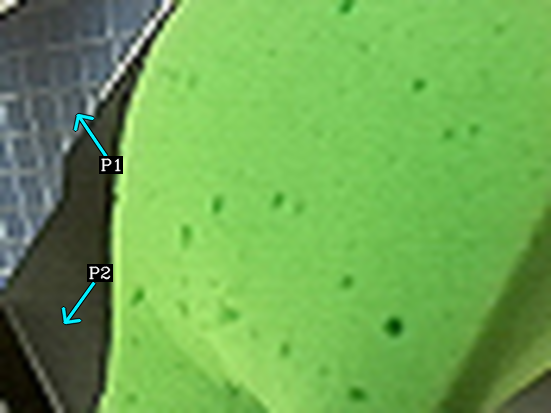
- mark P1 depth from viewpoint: 67 centimeters.
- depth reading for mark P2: 42 centimeters.
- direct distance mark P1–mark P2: 34 centimeters.
